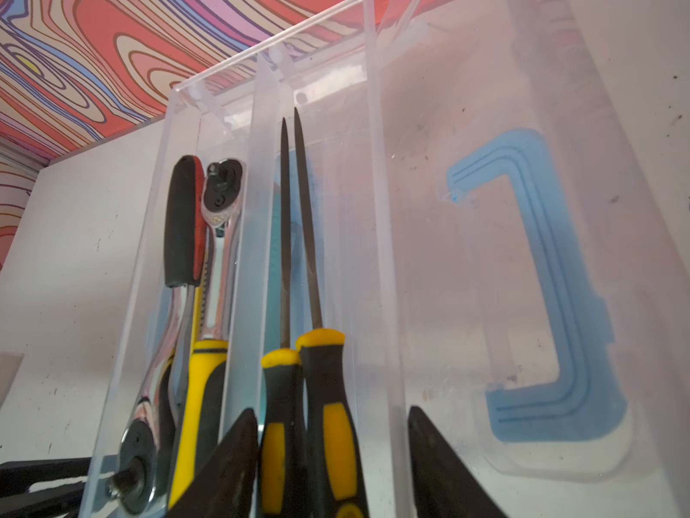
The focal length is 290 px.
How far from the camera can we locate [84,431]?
0.329 m

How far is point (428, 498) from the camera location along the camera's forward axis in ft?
0.254

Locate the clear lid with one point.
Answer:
(466, 269)

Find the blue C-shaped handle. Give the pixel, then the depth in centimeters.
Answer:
(565, 291), 21.4 centimeters

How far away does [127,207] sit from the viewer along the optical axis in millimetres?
435

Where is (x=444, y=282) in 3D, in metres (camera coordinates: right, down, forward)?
(0.080, 0.018, 0.242)

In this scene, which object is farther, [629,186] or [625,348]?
[629,186]

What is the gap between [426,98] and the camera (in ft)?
0.995

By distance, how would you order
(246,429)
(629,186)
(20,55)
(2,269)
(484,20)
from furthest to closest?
1. (2,269)
2. (20,55)
3. (484,20)
4. (629,186)
5. (246,429)

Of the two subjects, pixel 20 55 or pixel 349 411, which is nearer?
pixel 349 411

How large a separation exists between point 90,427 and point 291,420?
0.405 meters

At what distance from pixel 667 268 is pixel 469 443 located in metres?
0.164

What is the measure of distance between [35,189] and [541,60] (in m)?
0.902

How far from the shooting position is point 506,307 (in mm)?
222

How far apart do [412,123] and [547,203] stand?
14.0 cm

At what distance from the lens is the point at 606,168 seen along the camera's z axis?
0.229 meters

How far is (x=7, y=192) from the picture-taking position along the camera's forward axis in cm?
58.7

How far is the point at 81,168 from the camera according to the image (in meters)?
0.533

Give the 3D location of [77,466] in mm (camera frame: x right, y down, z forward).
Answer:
(-189, 137, 191)
